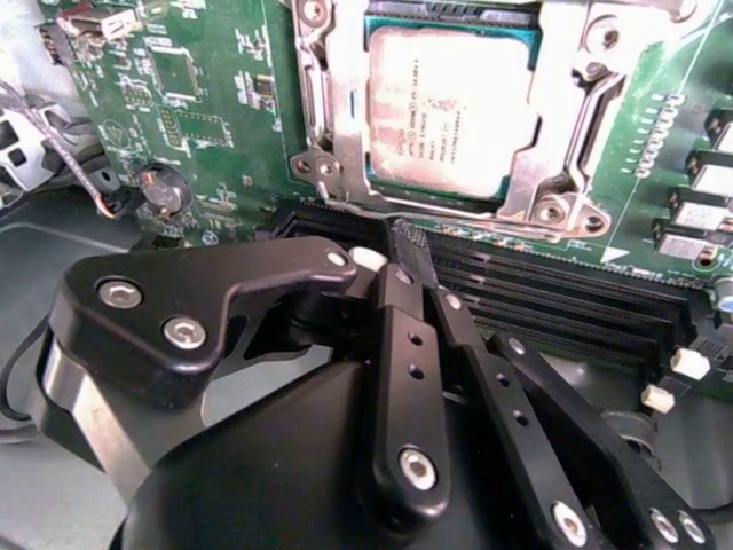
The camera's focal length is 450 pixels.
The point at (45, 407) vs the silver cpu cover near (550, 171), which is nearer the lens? That's the point at (45, 407).
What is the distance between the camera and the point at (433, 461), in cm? The point at (433, 461) sits about 6.6 centimetres away.
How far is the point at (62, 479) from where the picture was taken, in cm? Its depth is about 14.7 centimetres.
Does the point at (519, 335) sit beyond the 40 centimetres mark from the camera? no
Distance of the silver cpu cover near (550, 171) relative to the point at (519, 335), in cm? Around 6.9 centimetres.
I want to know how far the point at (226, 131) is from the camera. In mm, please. The camera is 160 millimetres from the point at (226, 131).
